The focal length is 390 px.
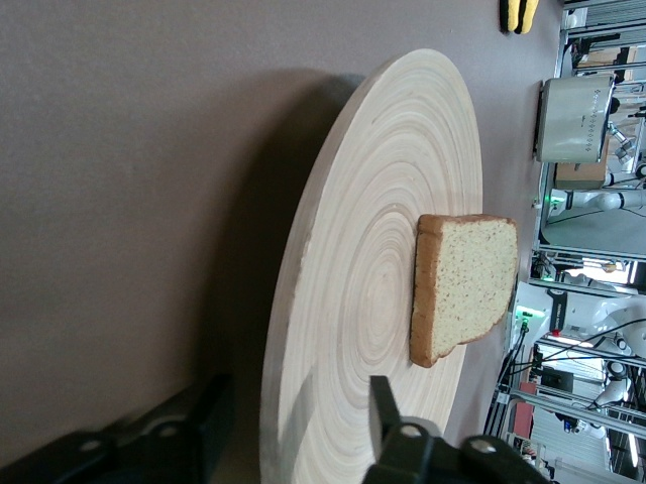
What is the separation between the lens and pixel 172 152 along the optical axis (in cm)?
11.7

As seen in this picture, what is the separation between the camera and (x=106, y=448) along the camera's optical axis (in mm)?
104

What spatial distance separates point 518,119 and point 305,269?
2.776 ft

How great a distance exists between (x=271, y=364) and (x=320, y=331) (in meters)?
0.07

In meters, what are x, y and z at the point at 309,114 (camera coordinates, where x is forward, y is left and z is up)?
(0.176, 0.008, 0.060)

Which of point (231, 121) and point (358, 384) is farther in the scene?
point (358, 384)

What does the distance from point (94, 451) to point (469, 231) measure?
27.3 cm

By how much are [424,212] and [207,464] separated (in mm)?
219

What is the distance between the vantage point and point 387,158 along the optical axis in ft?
0.69

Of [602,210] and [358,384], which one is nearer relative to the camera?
[358,384]

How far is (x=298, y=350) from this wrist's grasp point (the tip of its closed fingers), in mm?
28

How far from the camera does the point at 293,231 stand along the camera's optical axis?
12.0 cm

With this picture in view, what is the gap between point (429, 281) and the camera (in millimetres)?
287

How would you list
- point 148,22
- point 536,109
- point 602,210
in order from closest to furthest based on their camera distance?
point 148,22
point 536,109
point 602,210

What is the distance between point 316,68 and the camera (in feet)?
0.57

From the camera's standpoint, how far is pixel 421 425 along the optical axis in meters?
0.12

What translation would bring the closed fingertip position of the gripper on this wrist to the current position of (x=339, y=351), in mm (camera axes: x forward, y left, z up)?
(40, -17, 7)

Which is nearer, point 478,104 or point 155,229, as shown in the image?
point 155,229

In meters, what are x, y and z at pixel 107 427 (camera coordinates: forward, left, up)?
(0.111, 0.063, -0.052)

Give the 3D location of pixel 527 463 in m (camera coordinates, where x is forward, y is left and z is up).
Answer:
(0.100, -0.052, -0.056)

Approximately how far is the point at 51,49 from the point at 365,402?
22.7 centimetres

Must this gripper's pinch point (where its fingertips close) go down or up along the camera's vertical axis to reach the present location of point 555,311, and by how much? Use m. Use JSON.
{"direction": "down", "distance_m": 0.128}

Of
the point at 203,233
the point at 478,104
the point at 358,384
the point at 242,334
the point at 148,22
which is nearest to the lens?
the point at 148,22

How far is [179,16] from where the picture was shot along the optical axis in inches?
4.45

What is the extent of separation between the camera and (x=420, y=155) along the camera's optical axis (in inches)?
9.88

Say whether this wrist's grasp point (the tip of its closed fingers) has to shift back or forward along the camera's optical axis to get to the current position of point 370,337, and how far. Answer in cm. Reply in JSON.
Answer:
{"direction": "forward", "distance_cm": 8.0}

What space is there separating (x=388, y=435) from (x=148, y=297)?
82 mm
